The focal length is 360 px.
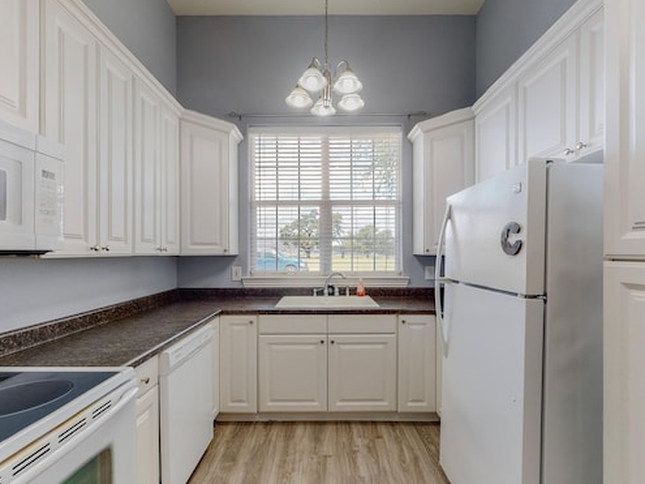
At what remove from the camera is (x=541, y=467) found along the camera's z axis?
1301 millimetres

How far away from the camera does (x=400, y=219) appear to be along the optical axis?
10.7 ft

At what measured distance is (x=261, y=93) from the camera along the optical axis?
3173 millimetres

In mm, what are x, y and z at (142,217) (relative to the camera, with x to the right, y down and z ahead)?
(-1086, -148, 2102)

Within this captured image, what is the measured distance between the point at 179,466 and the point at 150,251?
122 cm

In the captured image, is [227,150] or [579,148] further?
[227,150]

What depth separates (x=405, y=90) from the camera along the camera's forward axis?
3.24m

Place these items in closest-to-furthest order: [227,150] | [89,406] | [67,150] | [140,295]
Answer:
[89,406]
[67,150]
[140,295]
[227,150]

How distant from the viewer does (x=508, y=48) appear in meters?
2.75

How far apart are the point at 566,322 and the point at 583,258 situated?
0.75ft

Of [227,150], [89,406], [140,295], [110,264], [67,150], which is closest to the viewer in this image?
[89,406]

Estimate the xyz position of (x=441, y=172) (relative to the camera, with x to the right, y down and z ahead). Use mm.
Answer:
(917, -538, 2929)

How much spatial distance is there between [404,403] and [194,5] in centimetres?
357

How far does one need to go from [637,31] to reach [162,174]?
2.37 metres

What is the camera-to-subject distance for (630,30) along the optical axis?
3.36 ft

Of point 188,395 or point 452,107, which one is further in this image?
point 452,107

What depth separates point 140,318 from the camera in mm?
2118

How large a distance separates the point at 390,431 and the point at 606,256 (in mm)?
1971

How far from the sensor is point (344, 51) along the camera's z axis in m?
3.20

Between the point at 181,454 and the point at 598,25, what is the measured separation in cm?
269

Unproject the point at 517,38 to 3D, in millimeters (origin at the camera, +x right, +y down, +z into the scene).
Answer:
(1334, -1399, 2638)

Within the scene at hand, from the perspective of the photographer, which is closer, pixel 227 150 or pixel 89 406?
pixel 89 406

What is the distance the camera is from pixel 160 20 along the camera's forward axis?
2824 mm
